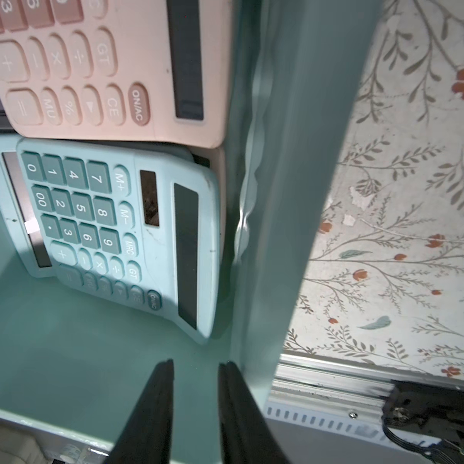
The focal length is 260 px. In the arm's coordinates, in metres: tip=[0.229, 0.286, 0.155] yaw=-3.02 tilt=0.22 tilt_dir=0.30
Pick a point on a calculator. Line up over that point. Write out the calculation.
Calculator: pixel (105, 70)
Spot straight below the gripper: (224, 266)
Offset right in the picture ≈ -0.064 m
Offset up in the picture ≈ 0.091 m
Picture right, in the arm's axes = (cos(yaw), sin(yaw)) = (cos(-3.02), sin(-3.02)) = (-0.993, -0.121)
Picture up, in the arm's axes = (-sin(yaw), cos(yaw)) = (0.121, -0.993)
Move = offset right * picture right + offset up * picture up = -0.064 * (-0.993, -0.121) + 0.091 * (0.121, -0.993) = (0.075, -0.083) m
Target = tip + move = (0.229, 0.286) + (0.075, -0.083) = (0.304, 0.203) m
Length of the move = sqrt(0.075^2 + (-0.083)^2) = 0.112 m
Lined up already (within 0.02 m)? 0.112 >= 0.02, so no
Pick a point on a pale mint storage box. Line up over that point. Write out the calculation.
Pale mint storage box: pixel (45, 356)
Spot straight below the gripper: (224, 266)
Offset right in the picture ≈ -0.117 m
Offset up in the picture ≈ -0.071 m
Picture right, in the arm's axes = (cos(yaw), sin(yaw)) = (cos(-3.02), sin(-3.02)) = (-0.993, -0.121)
Picture up, in the arm's axes = (-sin(yaw), cos(yaw)) = (0.121, -0.993)
Move = offset right * picture right + offset up * picture up = -0.117 * (-0.993, -0.121) + (-0.071) * (0.121, -0.993) = (0.108, 0.085) m
Target = tip + move = (0.229, 0.286) + (0.108, 0.085) = (0.337, 0.371) m
Length of the move = sqrt(0.108^2 + 0.085^2) = 0.137 m
Lined up already (within 0.02 m)? 0.137 >= 0.02, so no
